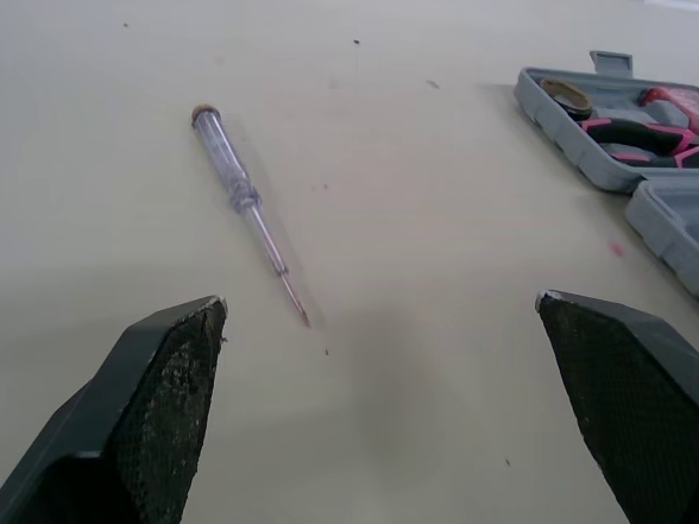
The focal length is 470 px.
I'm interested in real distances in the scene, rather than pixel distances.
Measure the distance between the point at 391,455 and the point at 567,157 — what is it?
8.90 inches

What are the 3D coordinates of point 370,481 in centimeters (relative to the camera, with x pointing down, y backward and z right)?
(6.1, -12.8, 0.6)

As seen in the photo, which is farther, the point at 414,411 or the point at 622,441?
the point at 414,411

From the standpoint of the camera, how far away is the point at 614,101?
35.1 centimetres

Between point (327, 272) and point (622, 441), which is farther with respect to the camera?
point (327, 272)

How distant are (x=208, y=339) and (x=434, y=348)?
93 mm

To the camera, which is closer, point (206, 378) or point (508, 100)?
point (206, 378)

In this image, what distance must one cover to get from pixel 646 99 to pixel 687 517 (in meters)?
0.39

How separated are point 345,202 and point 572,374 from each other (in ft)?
0.45

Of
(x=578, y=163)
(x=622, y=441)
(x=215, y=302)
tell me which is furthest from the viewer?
(x=578, y=163)

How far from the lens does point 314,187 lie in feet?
0.69

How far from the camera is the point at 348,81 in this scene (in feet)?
0.96

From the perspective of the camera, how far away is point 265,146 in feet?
0.73

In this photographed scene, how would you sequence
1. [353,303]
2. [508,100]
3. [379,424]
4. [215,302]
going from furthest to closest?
[508,100] → [353,303] → [379,424] → [215,302]

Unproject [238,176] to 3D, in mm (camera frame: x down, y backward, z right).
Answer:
(-37, -200, -48)

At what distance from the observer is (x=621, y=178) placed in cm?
26.2

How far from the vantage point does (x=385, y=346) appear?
0.529 feet

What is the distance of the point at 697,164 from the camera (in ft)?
0.95

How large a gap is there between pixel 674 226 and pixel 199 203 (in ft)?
0.73

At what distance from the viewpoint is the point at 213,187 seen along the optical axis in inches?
7.69

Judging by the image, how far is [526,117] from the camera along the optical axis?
1.031 feet

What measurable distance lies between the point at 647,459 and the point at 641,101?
0.38 metres

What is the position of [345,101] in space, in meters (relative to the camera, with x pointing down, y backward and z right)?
(-0.094, -0.273, -0.002)
